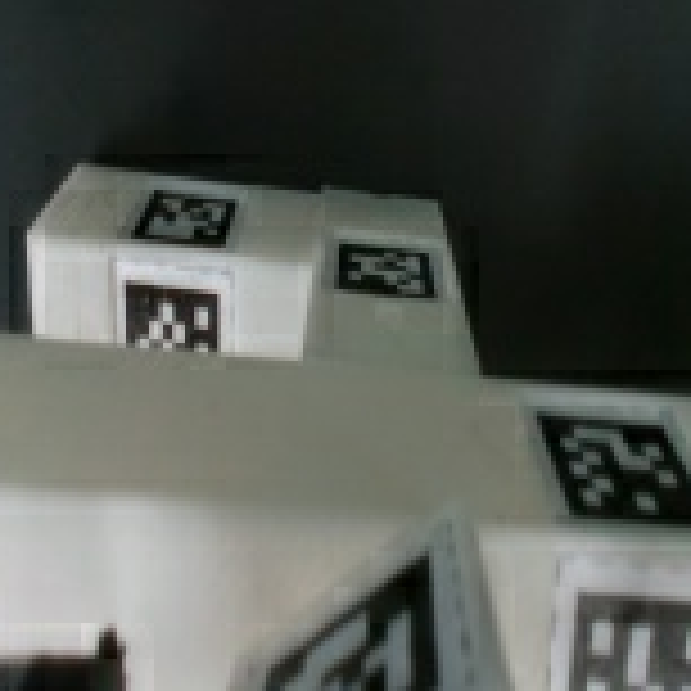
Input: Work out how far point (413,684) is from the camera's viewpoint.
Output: about 6.3 centimeters
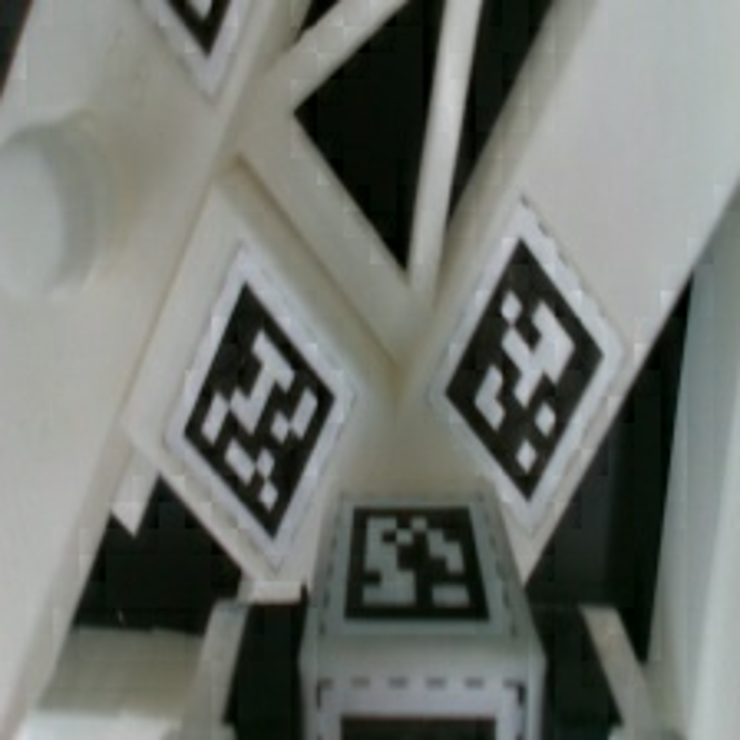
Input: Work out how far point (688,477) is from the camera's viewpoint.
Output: about 18.7 centimeters
